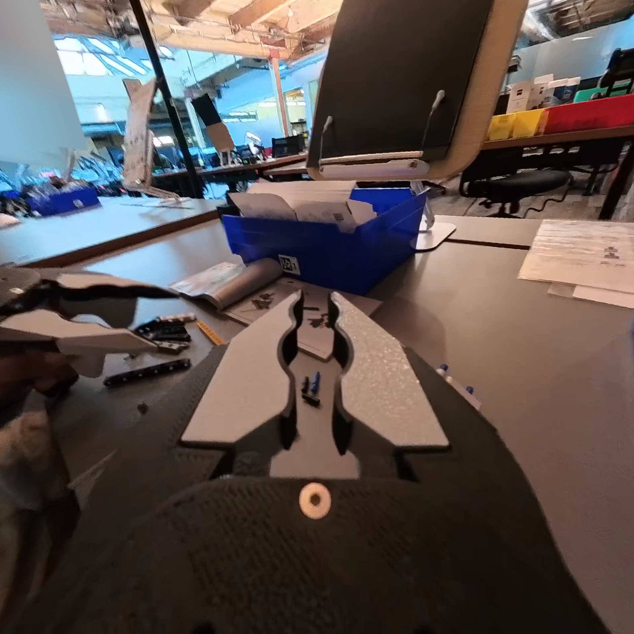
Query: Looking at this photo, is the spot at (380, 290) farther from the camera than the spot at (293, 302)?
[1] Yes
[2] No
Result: [1]
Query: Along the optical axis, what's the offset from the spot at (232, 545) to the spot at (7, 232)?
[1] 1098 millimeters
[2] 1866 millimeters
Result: [1]
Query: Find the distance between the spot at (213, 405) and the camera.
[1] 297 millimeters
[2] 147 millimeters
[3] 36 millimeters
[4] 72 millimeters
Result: [4]
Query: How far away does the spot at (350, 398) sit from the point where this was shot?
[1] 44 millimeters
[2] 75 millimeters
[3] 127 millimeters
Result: [2]
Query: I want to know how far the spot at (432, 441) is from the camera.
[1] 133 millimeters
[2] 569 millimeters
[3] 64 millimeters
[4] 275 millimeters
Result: [3]
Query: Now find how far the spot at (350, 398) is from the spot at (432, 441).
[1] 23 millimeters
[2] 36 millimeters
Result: [1]
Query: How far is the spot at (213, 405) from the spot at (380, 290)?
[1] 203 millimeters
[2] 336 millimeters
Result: [2]
